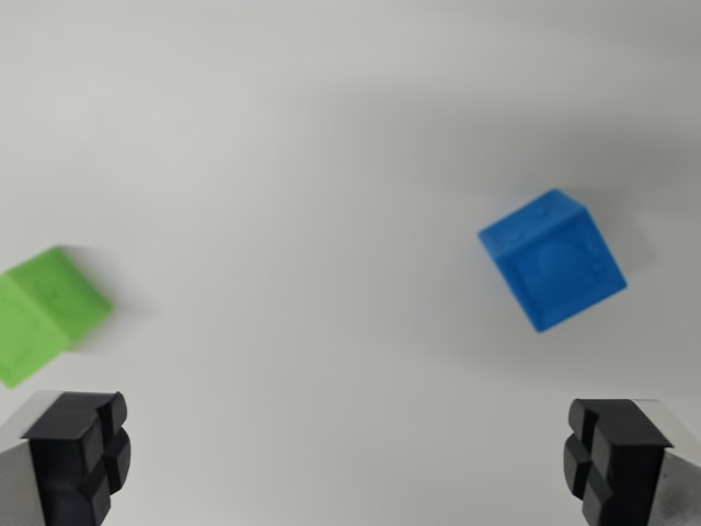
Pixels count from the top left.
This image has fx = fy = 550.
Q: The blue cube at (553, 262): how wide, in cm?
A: About 5.4 centimeters.
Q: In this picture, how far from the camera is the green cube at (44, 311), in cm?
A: I'd say 31.8 centimeters.
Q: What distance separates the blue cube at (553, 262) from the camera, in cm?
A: Around 30.2 centimeters.
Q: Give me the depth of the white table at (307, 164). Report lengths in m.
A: It's 0.337 meters away.
